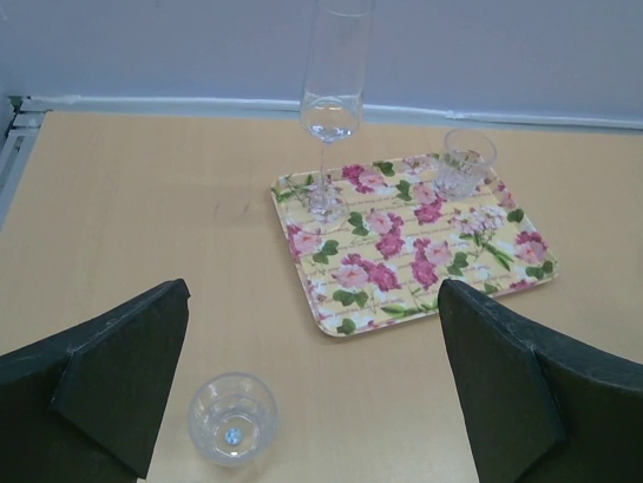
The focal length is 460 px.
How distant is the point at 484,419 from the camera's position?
10.9 centimetres

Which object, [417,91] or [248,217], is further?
[417,91]

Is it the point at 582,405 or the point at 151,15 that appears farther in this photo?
the point at 151,15

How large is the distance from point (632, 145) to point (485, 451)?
0.768m

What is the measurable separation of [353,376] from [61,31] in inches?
20.82

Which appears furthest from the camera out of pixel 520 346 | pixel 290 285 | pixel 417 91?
pixel 417 91

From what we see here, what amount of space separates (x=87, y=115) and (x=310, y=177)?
30.4cm

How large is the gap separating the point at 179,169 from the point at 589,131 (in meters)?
0.624

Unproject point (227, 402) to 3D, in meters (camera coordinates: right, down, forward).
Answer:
(-0.082, 0.140, 0.404)

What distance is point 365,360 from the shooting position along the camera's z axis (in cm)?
44.4

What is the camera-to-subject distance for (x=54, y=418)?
8.0 centimetres

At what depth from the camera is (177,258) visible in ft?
1.594

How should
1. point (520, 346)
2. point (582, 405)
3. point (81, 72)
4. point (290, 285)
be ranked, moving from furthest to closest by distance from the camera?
point (81, 72) → point (290, 285) → point (520, 346) → point (582, 405)

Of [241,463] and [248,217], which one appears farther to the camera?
[248,217]

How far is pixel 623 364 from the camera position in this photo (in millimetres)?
79

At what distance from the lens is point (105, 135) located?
1.904 ft

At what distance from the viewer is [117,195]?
1.726 feet

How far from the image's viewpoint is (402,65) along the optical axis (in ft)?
2.082

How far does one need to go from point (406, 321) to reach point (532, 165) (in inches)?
12.99

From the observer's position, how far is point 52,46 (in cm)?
57.2

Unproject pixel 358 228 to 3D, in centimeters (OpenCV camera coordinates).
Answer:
(4.2, -1.5, 53.2)

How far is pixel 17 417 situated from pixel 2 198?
554 mm

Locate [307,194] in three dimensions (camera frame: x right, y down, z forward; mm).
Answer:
(-17, -56, 552)
